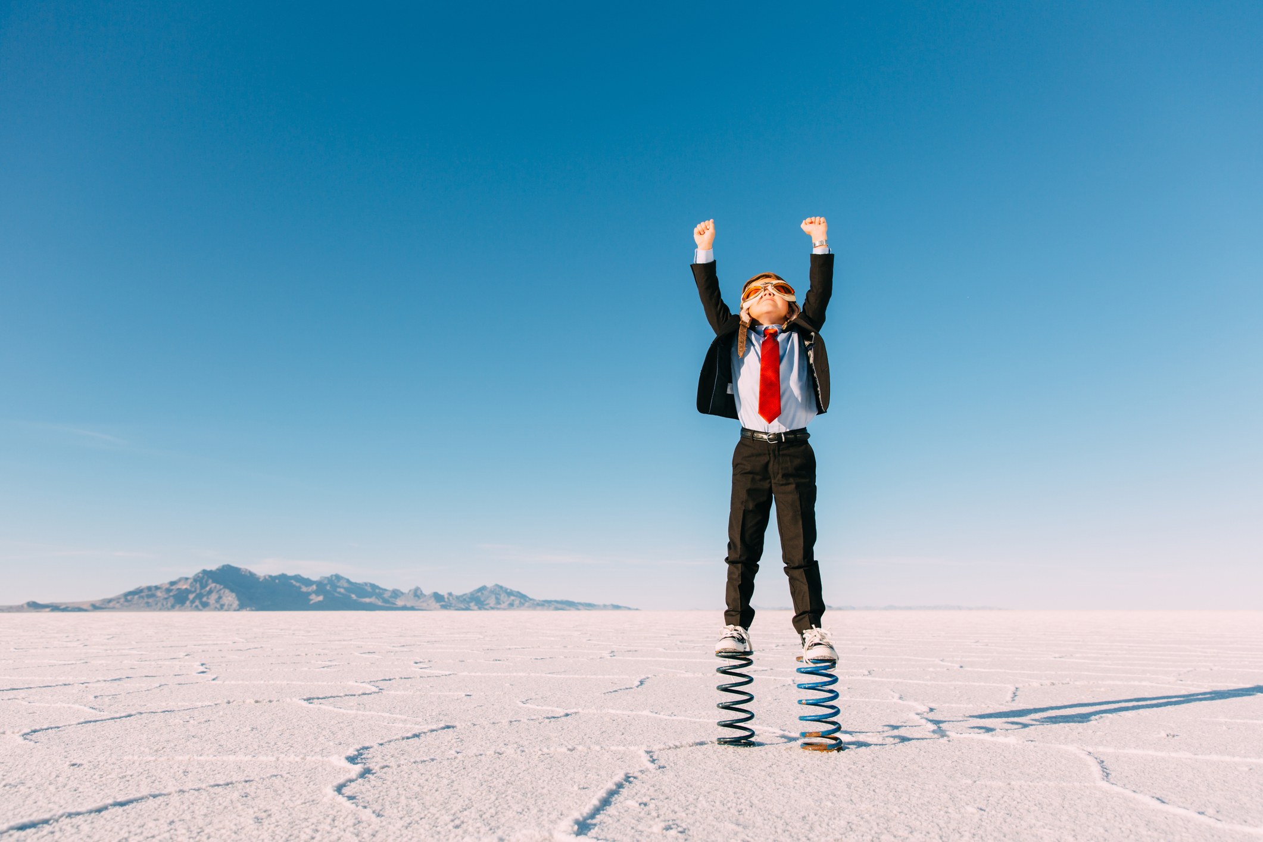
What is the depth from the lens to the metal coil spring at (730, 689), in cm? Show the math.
Opposite edges: (734, 657), (736, 746)
Actual size across the view ~ 27.9 cm
Apparent size = sqrt((736 - 734)**2 + (746 - 657)**2) = 89 px
Focal length ~ 660 px
Distance = focal length * actual size / apparent size = 660 * 27.9 / 89 = 206.9 cm
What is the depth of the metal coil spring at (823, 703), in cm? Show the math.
Opposite edges: (816, 662), (822, 751)
Actual size across the view ~ 27.5 cm
Apparent size = sqrt((822 - 816)**2 + (751 - 662)**2) = 89 px
Distance = focal length * actual size / apparent size = 660 * 27.5 / 89 = 203.9 cm
